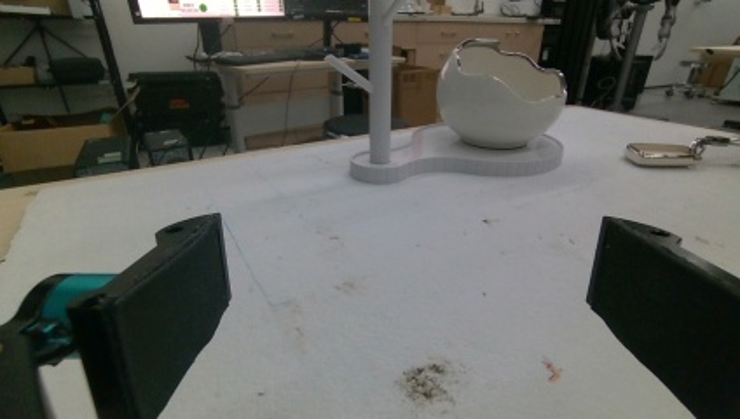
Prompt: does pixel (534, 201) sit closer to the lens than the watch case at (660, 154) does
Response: yep

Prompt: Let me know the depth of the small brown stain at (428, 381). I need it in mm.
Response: 159 mm

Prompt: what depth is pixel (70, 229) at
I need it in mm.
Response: 276 mm

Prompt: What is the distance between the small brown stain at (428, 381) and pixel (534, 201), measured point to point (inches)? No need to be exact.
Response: 8 in

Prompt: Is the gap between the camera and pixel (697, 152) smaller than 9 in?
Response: nope

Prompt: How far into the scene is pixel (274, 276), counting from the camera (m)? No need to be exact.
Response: 0.22 m

